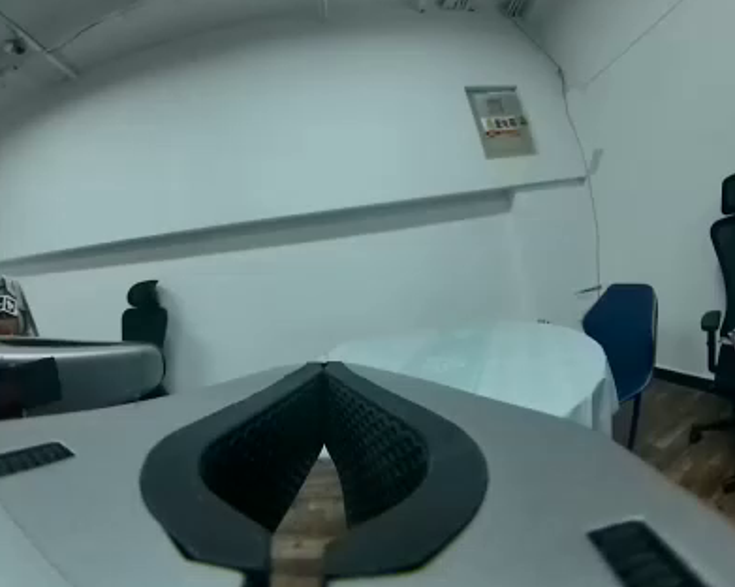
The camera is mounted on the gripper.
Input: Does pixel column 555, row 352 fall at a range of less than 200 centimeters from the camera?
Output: Yes
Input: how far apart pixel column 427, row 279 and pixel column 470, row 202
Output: Straight line: 583 millimeters.
